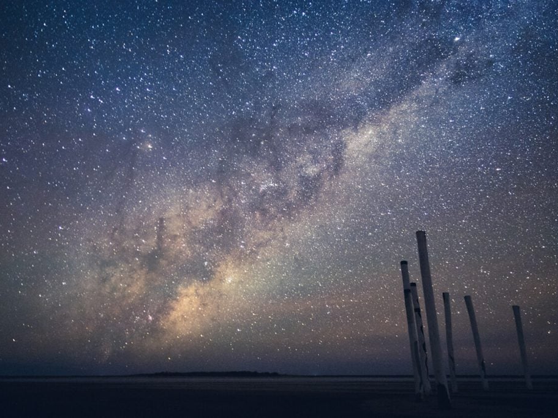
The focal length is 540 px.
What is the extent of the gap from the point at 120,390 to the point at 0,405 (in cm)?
1949

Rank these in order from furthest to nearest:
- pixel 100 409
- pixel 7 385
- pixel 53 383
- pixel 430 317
1. pixel 53 383
2. pixel 7 385
3. pixel 100 409
4. pixel 430 317

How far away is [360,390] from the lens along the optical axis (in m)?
43.4

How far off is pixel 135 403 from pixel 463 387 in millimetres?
24991

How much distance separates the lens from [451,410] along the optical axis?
17.4 meters

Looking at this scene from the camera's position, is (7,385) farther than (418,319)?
Yes

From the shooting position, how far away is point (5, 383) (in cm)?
6841

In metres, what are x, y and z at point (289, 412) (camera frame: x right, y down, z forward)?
(0.39, 7.60, 20.01)

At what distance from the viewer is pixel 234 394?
1404 inches

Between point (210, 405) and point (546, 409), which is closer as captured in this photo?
point (546, 409)

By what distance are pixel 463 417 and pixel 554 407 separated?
6.45 metres

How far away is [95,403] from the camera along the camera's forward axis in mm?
25789

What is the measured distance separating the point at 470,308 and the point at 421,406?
8.94m

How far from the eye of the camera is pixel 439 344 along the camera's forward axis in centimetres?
1663

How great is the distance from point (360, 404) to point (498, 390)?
16.3 metres

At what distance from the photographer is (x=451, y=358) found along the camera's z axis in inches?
930

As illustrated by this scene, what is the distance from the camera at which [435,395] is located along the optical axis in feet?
84.8

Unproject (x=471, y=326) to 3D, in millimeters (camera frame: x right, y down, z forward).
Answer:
(9992, 6097, 27852)

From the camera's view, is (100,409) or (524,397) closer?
(100,409)

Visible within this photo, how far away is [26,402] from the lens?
2647 centimetres

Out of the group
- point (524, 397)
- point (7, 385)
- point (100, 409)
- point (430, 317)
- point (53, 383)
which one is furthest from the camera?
point (53, 383)

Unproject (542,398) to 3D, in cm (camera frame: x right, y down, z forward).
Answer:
(1244, 898, 2545)

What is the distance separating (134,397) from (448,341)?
18322 millimetres
